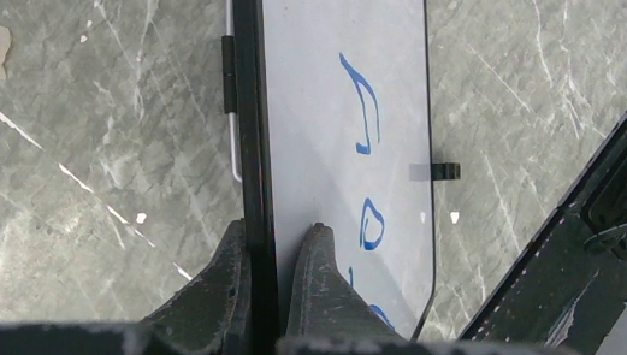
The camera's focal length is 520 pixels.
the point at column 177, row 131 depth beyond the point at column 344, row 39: 16.9 centimeters.
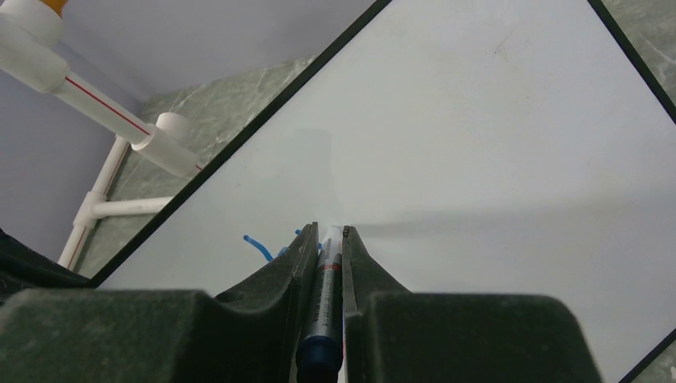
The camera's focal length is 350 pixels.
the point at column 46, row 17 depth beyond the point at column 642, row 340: 4.4 centimeters.
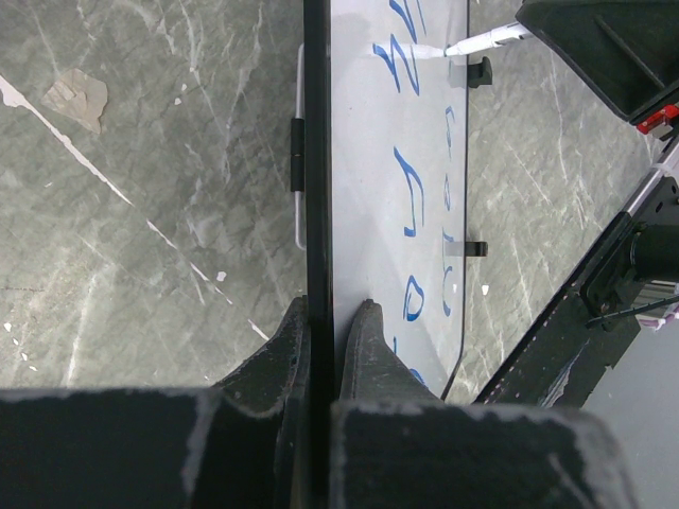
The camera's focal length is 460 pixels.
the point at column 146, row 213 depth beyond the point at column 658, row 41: 9.8 centimeters.
